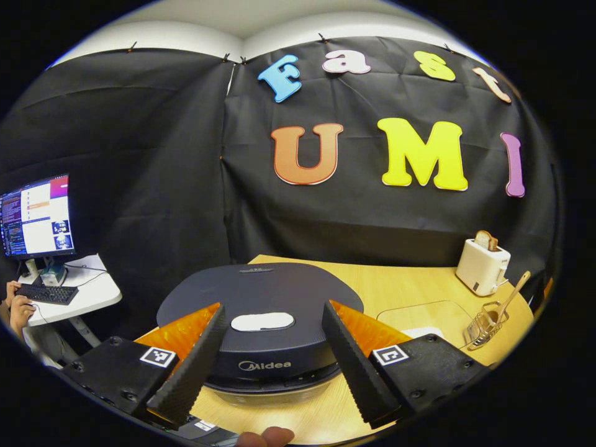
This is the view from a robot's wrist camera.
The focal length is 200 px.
**Question:** how far is it the point at (x=402, y=155) to the point at (x=210, y=126)
(1) 133.9 centimetres
(2) 86.9 centimetres
**Answer:** (2)

**Question:** I'd like the distance from the camera to the point at (x=239, y=160).
(1) 84.2 centimetres
(2) 177.2 centimetres
**Answer:** (1)

**Question:** Let me check the distance from the point at (x=147, y=296) to the point at (x=239, y=160).
(1) 89.0 centimetres
(2) 44.4 centimetres
**Answer:** (1)

**Question:** Camera-to-point at (x=210, y=126) range?
(1) 79.8 centimetres
(2) 118.5 centimetres
**Answer:** (1)

**Question:** Does the camera see the point at (x=246, y=158) from a shorter distance than the point at (x=402, y=155)?
(1) Yes
(2) No
**Answer:** (2)

**Question:** Between the point at (x=303, y=194) and the point at (x=246, y=158), how far is it?
(1) 71.1 centimetres
(2) 323.5 centimetres
(3) 151.7 centimetres
(4) 33.3 centimetres
**Answer:** (4)

**Question:** Estimate the camera's range to the point at (x=183, y=230).
(1) 81.1 centimetres
(2) 150.7 centimetres
**Answer:** (1)

**Question:** What's the distance to the point at (x=147, y=296) from the camera position?
(1) 146.1 centimetres
(2) 69.5 centimetres
**Answer:** (2)

